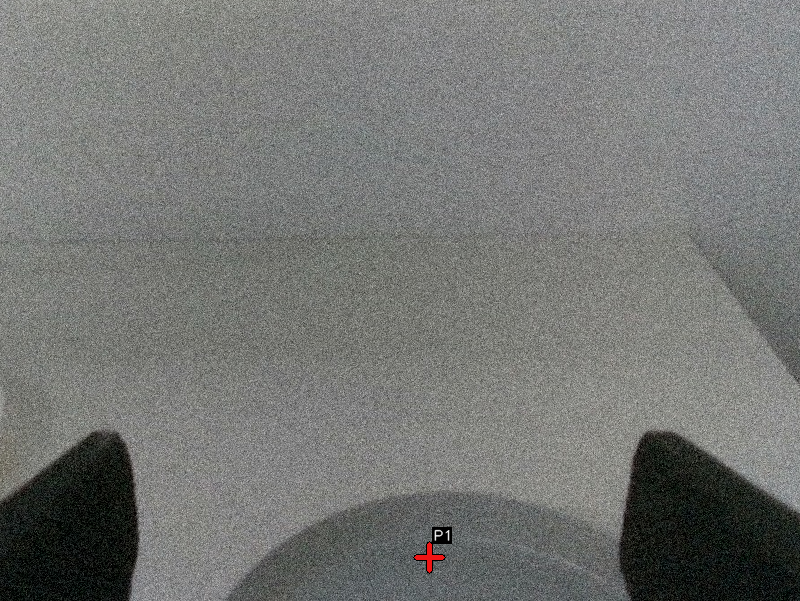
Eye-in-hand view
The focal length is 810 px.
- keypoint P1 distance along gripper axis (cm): 18.1
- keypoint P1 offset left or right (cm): 3.3 to the right
